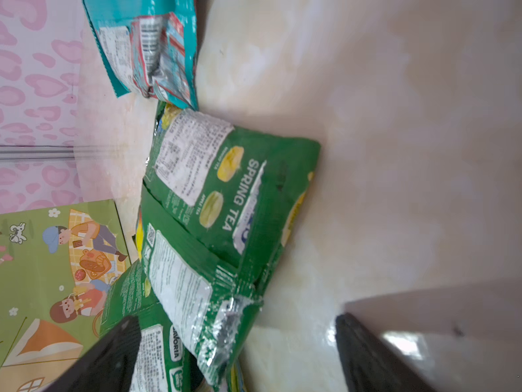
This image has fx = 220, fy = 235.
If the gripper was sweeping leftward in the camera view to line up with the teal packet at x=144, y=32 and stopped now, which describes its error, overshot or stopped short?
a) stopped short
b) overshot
a) stopped short
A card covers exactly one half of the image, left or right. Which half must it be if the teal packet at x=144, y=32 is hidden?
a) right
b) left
b) left
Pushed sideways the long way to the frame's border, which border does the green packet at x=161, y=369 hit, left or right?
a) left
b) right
b) right
